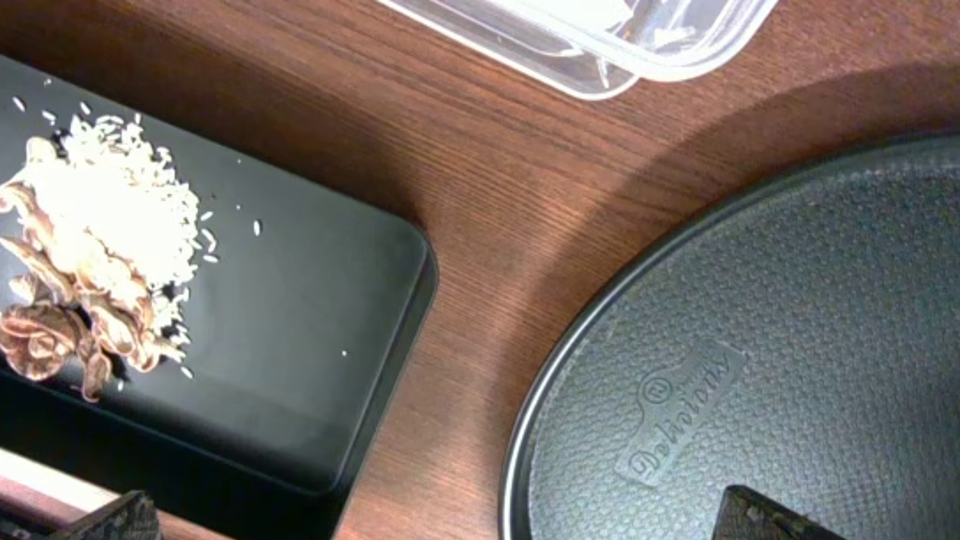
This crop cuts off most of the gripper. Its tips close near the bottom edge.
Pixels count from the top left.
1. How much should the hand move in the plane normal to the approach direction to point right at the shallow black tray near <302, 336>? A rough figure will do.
left 70 mm, down 63 mm
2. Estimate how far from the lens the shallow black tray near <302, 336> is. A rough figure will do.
290 mm
